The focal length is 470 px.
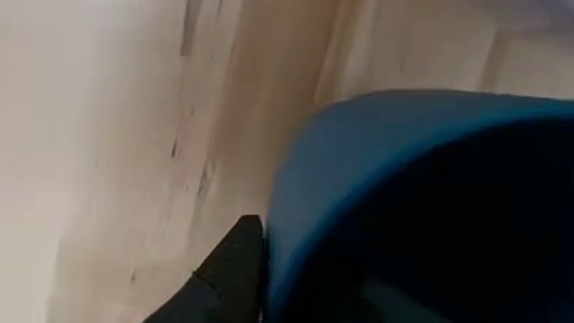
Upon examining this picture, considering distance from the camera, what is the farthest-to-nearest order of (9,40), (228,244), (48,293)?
(48,293) > (9,40) > (228,244)

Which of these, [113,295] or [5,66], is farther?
[113,295]

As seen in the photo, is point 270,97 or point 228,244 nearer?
point 228,244

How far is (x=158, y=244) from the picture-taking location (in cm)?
16.5

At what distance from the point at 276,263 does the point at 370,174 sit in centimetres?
2.6

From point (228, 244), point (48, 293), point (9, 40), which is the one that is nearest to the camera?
point (228, 244)

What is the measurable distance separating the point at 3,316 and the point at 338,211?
15.2cm

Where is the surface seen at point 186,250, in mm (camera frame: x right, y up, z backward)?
(-36, -32, -167)

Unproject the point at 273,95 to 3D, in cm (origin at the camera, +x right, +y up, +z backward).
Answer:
(-0.5, 2.2, -16.0)

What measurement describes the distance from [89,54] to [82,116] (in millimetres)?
20

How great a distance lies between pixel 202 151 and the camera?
0.160 meters

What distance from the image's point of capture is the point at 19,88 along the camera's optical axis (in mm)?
142

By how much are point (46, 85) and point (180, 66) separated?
4.4 cm

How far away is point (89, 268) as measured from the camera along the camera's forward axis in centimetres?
16.2

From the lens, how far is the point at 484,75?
173 mm

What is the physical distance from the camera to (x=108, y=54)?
145 mm

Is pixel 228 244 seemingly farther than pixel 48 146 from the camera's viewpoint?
No

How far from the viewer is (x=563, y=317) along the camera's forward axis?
0.348 feet

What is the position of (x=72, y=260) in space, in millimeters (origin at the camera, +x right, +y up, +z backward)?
(-76, -35, -160)

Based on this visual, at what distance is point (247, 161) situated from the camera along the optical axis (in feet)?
0.537

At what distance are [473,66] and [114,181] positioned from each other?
130 millimetres

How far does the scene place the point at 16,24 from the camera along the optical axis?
13.7 centimetres
